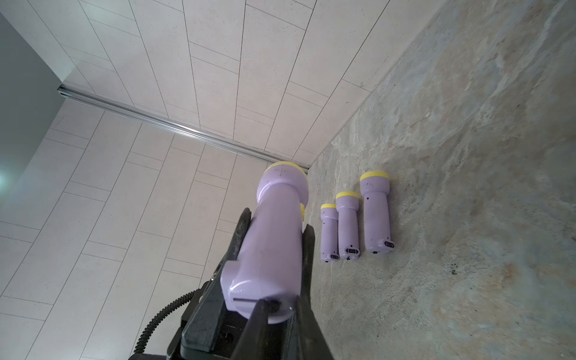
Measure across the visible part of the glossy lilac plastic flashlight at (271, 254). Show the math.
Real span ~ 11.3 cm
Edge pixels: (245, 318), (305, 175)
Span in the image = sqrt((305 - 245)**2 + (318 - 175)**2) = 155 px
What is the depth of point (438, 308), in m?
0.23
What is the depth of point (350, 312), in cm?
37.3
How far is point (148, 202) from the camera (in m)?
0.69
